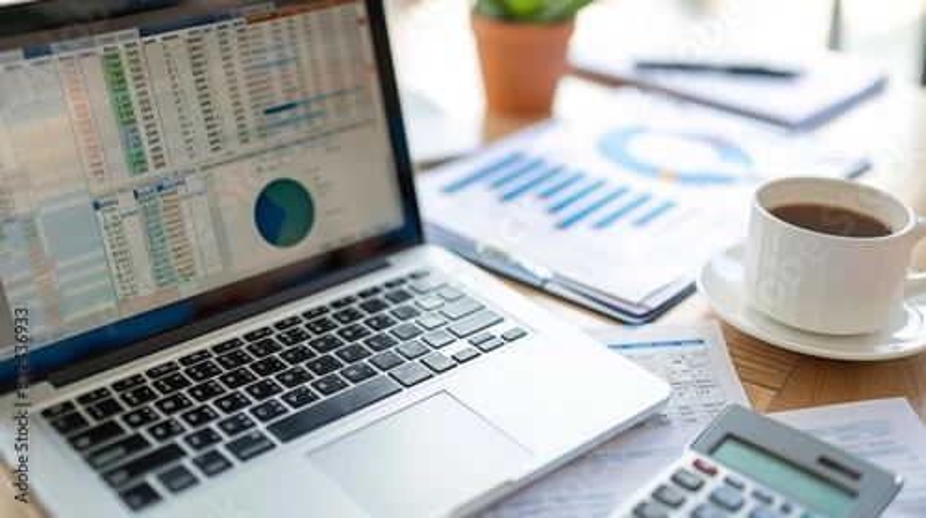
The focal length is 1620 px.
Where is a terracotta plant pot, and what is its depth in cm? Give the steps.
Location: (521, 63)
Opposite edges: (513, 23), (528, 111)
Size in pixels = √((528 - 513)² + (111 - 23)²) = 89 px
Physical size ≈ 7.2 cm
Distance = focal length · physical size / size in pixels = 1620 · 7.2 / 89 = 131.1 cm
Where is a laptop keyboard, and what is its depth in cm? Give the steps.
Location: (273, 385)
Opposite edges: (80, 452), (488, 308)
Size in pixels = √((488 - 80)² + (452 - 308)²) = 433 px
Physical size ≈ 24.2 cm
Distance = focal length · physical size / size in pixels = 1620 · 24.2 / 433 = 90.5 cm
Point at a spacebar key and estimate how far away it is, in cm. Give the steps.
Location: (334, 407)
Opposite edges: (273, 433), (395, 383)
Size in pixels = √((395 - 273)² + (433 - 383)²) = 132 px
Physical size ≈ 7.3 cm
Distance = focal length · physical size / size in pixels = 1620 · 7.3 / 132 = 89.6 cm
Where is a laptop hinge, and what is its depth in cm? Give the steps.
Location: (206, 324)
Opposite edges: (47, 380), (384, 261)
Size in pixels = √((384 - 47)² + (380 - 261)²) = 357 px
Physical size ≈ 20.4 cm
Distance = focal length · physical size / size in pixels = 1620 · 20.4 / 357 = 92.6 cm
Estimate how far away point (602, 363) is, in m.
0.94
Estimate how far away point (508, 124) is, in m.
1.30
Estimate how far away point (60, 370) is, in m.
0.91
